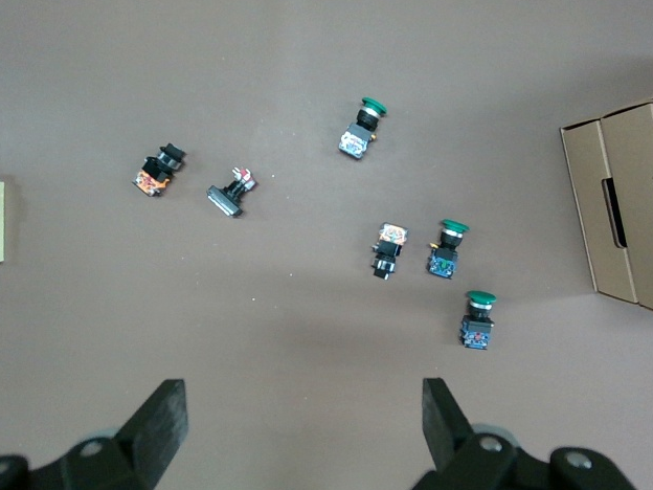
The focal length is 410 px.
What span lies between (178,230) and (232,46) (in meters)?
0.273

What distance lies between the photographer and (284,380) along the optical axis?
611mm

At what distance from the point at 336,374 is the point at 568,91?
519mm

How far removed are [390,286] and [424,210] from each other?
11.8 cm

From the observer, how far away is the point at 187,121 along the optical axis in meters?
0.579

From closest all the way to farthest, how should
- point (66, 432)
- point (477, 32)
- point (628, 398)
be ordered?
point (477, 32) < point (628, 398) < point (66, 432)

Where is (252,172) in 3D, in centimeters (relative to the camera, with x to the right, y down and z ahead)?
(-10.6, -10.4, 58.2)

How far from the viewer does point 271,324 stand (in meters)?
0.603

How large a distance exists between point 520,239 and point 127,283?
1.907 ft

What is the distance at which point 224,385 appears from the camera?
2.023ft

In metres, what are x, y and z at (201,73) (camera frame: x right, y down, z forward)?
(-0.177, -0.242, 0.572)

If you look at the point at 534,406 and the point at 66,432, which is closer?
the point at 534,406

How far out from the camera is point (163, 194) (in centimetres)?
59.1

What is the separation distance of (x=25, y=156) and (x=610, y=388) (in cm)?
92.8

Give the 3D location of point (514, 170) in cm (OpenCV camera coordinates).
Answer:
(26.4, -10.5, 56.4)

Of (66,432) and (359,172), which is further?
(66,432)

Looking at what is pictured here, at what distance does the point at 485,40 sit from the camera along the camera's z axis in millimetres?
548

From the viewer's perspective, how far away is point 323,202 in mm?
581

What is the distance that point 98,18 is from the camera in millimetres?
572

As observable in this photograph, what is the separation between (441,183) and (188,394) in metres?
0.491

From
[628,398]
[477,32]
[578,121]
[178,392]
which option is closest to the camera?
[178,392]

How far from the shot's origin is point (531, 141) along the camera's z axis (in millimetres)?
559

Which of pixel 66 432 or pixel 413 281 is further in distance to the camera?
pixel 66 432
